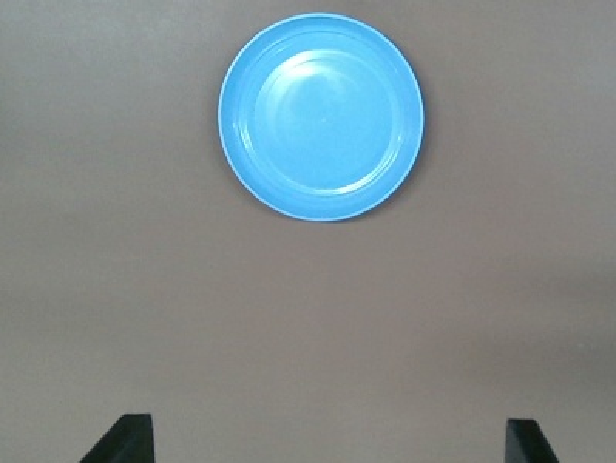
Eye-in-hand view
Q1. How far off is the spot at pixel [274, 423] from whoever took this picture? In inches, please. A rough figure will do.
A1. 26 in

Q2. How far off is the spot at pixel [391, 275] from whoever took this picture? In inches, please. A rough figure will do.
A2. 24 in

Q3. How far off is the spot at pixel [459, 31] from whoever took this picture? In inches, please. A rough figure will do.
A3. 22 in

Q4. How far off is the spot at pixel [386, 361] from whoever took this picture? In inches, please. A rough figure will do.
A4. 25 in

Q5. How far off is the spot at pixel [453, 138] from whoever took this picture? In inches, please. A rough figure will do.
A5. 23 in

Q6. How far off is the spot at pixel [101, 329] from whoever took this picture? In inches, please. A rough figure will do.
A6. 26 in

